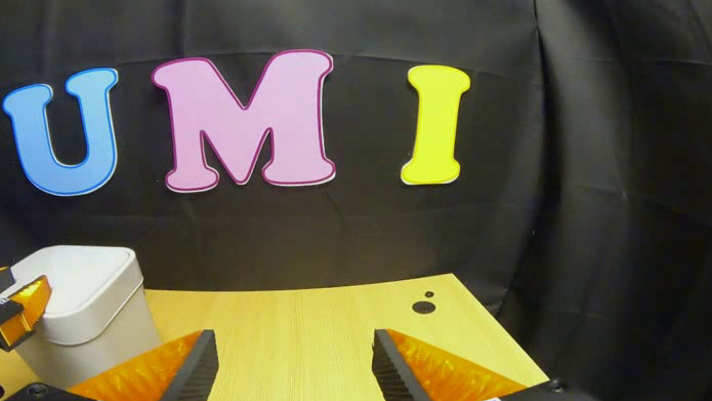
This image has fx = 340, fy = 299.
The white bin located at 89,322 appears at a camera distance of 25.0 cm.
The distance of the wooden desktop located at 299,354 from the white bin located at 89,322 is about 40.8 cm.
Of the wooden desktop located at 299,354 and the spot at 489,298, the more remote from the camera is the spot at 489,298.
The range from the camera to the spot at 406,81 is 67.1 cm.
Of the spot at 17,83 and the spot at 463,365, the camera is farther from the spot at 17,83.
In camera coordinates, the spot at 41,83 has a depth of 40.9 cm.
